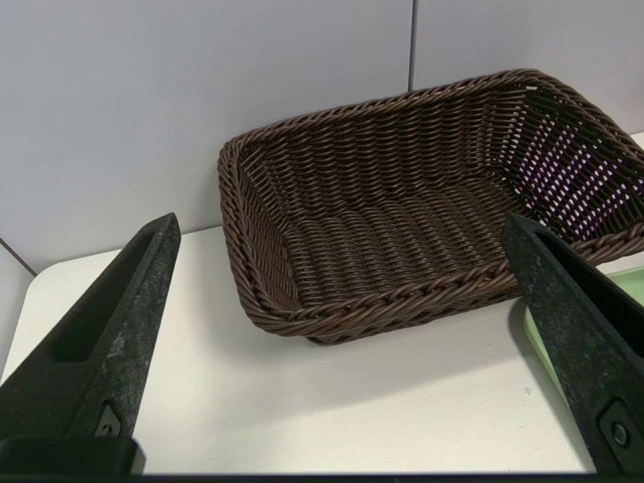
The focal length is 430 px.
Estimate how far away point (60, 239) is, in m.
0.427
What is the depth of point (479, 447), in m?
0.286
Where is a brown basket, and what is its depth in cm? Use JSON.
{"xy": [433, 208], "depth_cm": 41.4}
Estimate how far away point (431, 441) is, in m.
0.292
